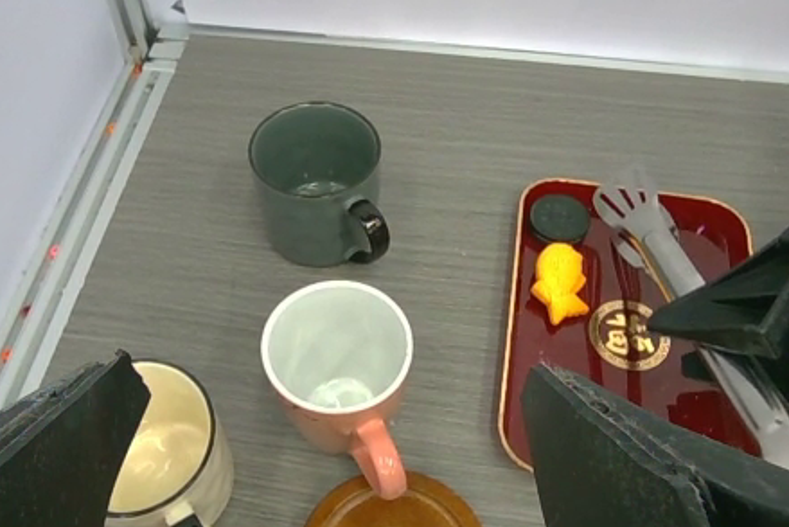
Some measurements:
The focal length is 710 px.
> If you flipped this picture across its horizontal axis, on which side of the dark mug at [313, 151] would the cream mug at [160, 506] be: right or left?
(a) left
(b) right
(a)
> Would the dark mug at [313, 151] need a longer hook than the cream mug at [160, 506] to pull it in to the camera?
(a) yes
(b) no
(a)
> If some code reports x(the cream mug at [160, 506]) > x(the dark mug at [313, 151]) for this photo, which way across the image, right or left, does its x-axis run?
(a) right
(b) left
(b)
